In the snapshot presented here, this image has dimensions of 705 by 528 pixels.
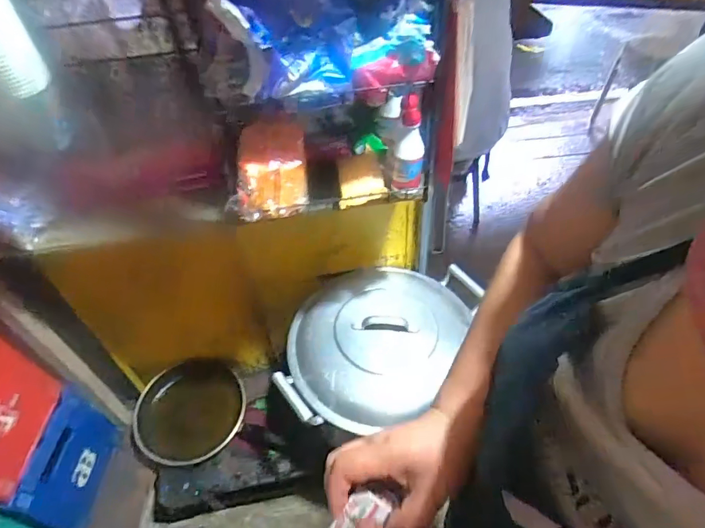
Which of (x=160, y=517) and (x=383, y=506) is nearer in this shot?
(x=383, y=506)

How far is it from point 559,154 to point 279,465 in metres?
2.064

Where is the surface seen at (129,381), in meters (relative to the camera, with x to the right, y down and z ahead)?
(-0.586, 0.310, 1.210)

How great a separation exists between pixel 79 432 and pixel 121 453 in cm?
12.7

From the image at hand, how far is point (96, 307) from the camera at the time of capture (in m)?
1.046

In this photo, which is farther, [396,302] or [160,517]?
[160,517]

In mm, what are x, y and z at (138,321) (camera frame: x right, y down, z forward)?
(-518, 139, 1112)

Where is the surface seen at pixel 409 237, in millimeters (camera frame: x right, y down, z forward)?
(135, -63, 1085)

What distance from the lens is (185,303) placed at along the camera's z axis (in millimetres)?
1112

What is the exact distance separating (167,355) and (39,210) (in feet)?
1.905

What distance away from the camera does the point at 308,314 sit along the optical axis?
38.94 inches

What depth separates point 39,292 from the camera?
0.953 meters

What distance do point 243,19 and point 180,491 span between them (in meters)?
1.063

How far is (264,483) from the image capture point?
1116 mm

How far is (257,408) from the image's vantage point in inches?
49.10

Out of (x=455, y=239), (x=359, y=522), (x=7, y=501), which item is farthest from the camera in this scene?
(x=455, y=239)

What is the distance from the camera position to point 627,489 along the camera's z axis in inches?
8.74

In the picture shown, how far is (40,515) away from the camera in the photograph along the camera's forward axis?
3.295ft

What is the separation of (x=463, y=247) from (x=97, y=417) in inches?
63.90

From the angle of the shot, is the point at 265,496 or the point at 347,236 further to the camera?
the point at 265,496

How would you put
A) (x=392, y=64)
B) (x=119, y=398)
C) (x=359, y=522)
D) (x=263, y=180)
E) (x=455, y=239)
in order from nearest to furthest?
(x=359, y=522), (x=392, y=64), (x=263, y=180), (x=119, y=398), (x=455, y=239)

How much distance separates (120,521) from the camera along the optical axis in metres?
1.120

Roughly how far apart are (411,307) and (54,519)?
3.032ft
